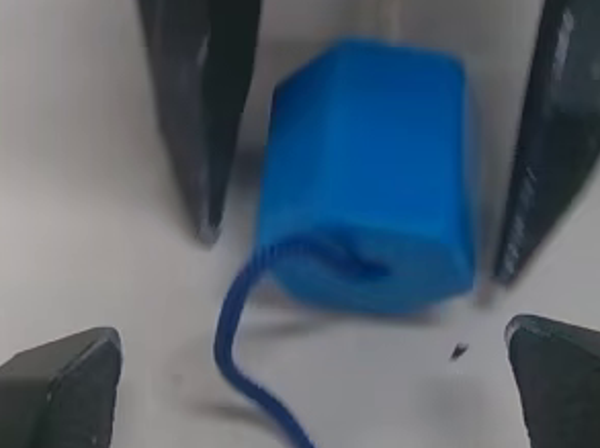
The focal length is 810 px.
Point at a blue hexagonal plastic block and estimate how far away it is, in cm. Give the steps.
Position in the image: (369, 144)
Opposite edges: (367, 41), (367, 311)
Span in pixels = 311 − 41 = 270 px
Real span ≈ 3.9 cm
Depth = focal length × real span ÷ span in pixels = 810 × 3.9 ÷ 270 = 11.7 cm
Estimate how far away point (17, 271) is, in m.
0.121
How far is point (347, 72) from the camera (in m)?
0.113
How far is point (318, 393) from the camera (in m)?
0.113
